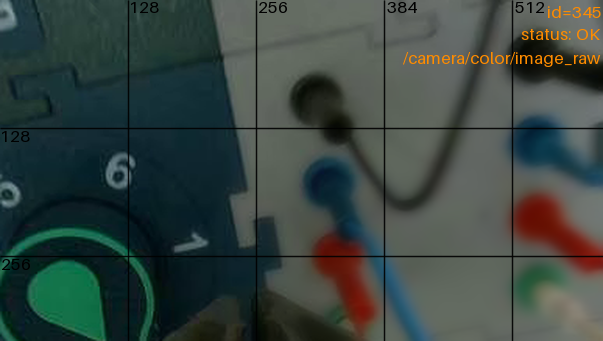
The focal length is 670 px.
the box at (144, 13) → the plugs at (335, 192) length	6.8 cm
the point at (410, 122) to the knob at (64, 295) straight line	10.1 cm
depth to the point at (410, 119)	18.2 cm
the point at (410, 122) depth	18.3 cm
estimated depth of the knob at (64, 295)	16.0 cm
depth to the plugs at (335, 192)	17.9 cm
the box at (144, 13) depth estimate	16.2 cm
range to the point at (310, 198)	18.4 cm
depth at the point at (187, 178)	17.8 cm
